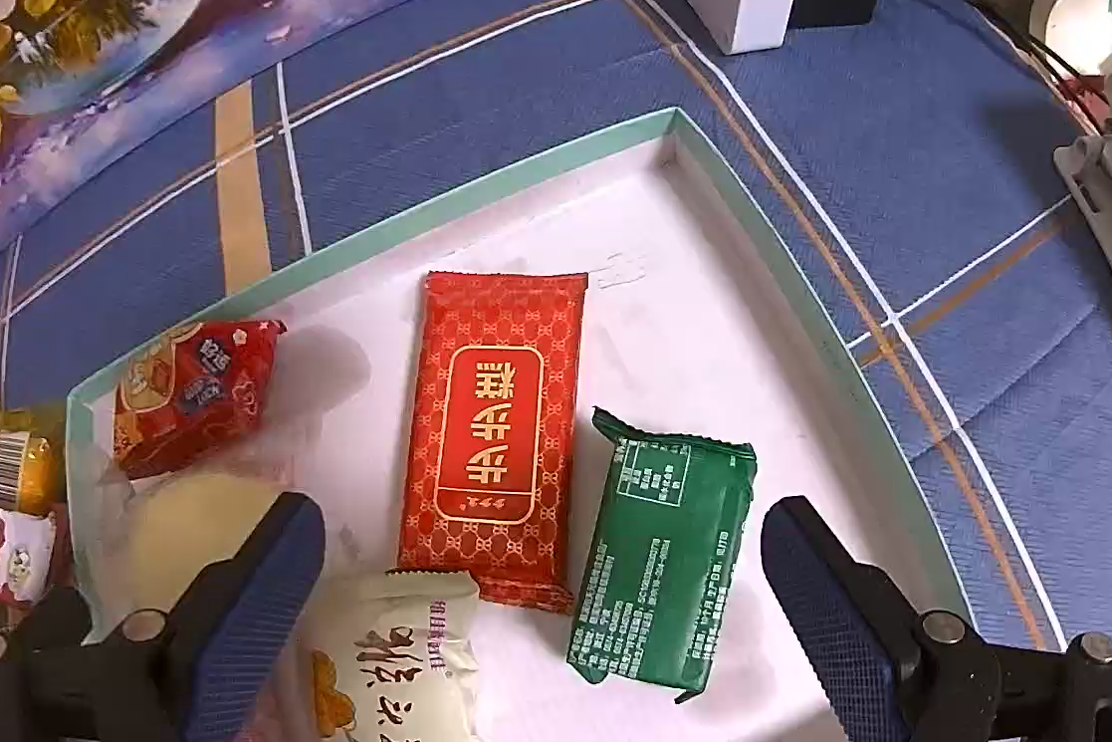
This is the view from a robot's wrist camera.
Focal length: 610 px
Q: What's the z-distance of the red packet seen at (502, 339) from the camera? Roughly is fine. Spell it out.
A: twenty-one centimetres
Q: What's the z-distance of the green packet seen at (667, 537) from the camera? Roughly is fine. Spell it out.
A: sixteen centimetres
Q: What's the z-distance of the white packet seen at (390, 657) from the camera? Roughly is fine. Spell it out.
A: sixteen centimetres
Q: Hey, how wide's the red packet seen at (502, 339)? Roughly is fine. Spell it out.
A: five centimetres
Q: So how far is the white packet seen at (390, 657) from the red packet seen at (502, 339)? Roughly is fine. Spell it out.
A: eleven centimetres
